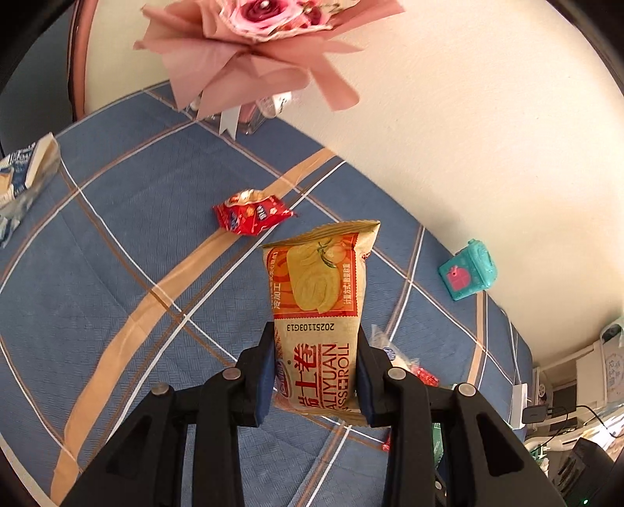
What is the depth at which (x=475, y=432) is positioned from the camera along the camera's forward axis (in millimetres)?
44

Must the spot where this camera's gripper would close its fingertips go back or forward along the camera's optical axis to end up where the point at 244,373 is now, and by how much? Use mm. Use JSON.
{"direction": "back", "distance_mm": 53}

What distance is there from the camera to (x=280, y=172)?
331 millimetres

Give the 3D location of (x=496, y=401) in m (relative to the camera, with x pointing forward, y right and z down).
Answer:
(0.317, 0.375, 0.271)

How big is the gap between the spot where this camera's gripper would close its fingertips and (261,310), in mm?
114

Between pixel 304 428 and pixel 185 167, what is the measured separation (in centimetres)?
33.9

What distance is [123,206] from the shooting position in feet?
0.687

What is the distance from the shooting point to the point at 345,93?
0.813ft

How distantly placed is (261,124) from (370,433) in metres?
0.499

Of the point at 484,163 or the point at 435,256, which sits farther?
the point at 435,256

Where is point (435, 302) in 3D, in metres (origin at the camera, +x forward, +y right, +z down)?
(0.346, 0.201, 0.055)

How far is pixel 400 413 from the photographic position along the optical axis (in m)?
0.058

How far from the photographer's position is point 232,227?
8.44 inches

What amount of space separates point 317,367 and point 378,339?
15.2cm

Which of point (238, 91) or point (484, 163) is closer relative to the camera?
point (238, 91)

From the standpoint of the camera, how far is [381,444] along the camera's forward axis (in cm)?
21.3

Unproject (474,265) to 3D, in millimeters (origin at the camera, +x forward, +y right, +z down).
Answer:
(323, 266, -5)

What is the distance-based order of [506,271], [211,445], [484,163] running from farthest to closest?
[506,271] > [484,163] > [211,445]

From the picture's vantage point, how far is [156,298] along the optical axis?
19.1cm

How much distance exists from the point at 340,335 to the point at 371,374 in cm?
1.9

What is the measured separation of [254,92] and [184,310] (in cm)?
23.8

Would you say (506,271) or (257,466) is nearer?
(257,466)

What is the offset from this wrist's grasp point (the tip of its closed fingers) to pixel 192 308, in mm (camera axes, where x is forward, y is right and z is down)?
(74, -111, 3)

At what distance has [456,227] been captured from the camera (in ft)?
1.317

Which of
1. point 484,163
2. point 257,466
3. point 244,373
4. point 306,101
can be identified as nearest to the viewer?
point 244,373

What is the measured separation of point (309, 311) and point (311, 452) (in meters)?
0.187

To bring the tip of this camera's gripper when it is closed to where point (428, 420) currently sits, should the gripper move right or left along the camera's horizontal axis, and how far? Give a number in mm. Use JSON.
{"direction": "right", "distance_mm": 34}
